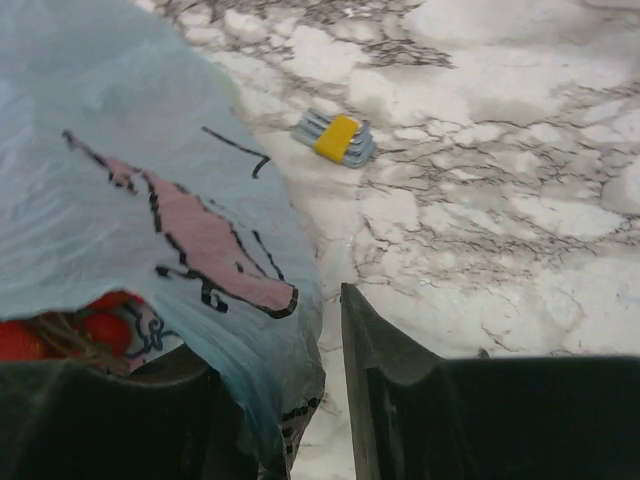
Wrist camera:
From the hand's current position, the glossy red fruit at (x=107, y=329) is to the left.
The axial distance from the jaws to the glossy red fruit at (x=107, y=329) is 44 mm.
